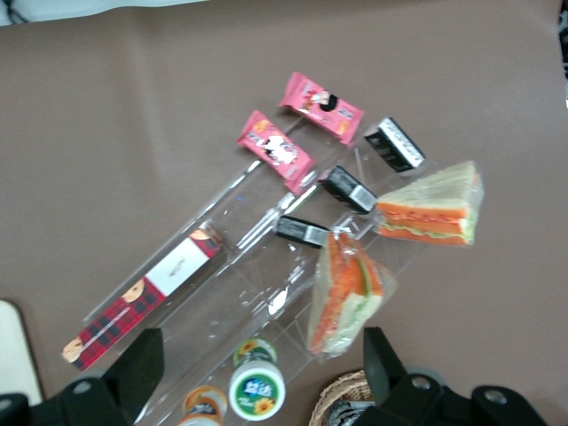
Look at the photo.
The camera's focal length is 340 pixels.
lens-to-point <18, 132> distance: 51.9 centimeters
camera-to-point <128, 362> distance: 11.0 centimeters
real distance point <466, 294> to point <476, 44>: 44.4 centimeters
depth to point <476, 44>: 59.7 centimeters
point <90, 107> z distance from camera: 53.0 centimeters
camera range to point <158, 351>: 13.5 centimeters
